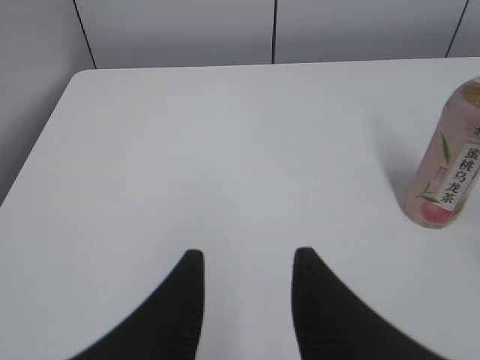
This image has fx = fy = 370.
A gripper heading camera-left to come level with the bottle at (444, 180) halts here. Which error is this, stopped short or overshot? overshot
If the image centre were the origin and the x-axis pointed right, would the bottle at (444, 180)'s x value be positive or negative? positive
